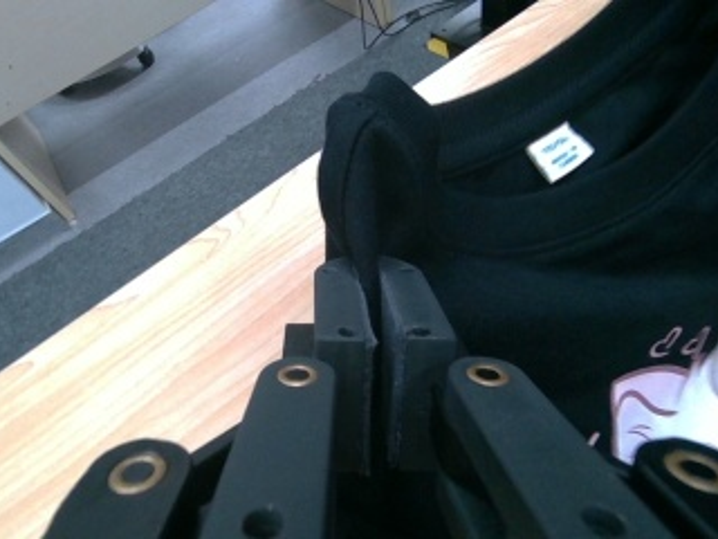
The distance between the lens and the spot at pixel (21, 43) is 104.6 cm.
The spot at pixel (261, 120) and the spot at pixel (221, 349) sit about 120.4 cm from each other.
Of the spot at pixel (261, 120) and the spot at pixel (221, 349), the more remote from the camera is the spot at pixel (261, 120).
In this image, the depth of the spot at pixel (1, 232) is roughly 124.9 cm.
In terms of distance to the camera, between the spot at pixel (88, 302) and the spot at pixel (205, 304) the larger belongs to the spot at pixel (88, 302).
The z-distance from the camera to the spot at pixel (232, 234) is 35.8 cm.
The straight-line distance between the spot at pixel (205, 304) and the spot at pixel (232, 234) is 6.1 cm.
